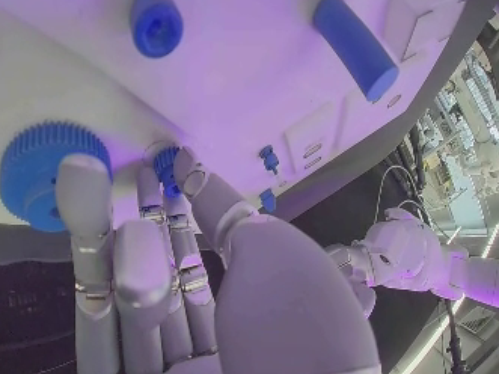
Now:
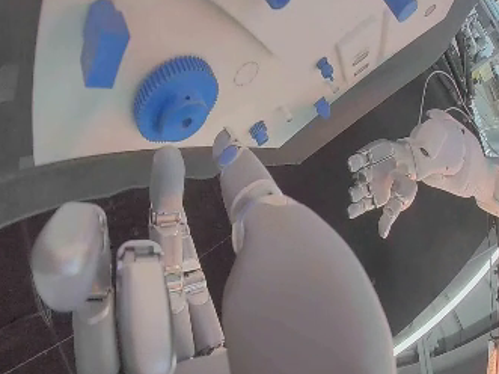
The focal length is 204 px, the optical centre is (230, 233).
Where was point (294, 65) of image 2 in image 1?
[228, 151]
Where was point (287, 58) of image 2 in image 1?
[217, 141]
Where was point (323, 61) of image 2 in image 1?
[267, 150]
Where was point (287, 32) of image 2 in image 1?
[208, 105]
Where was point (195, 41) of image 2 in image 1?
[71, 103]
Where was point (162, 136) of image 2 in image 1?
[31, 220]
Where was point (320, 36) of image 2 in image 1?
[263, 119]
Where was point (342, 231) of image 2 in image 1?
hidden
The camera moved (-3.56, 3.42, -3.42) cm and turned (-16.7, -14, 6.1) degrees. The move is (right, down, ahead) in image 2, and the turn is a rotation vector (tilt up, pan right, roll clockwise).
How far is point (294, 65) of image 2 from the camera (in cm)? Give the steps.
Same point in image 1: (228, 151)
Lens distortion: too large to triangulate
Depth by eye: about 16.6 cm
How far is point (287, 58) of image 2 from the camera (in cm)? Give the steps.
Same point in image 1: (217, 141)
Lens distortion: too large to triangulate
Depth by eye: about 15.1 cm
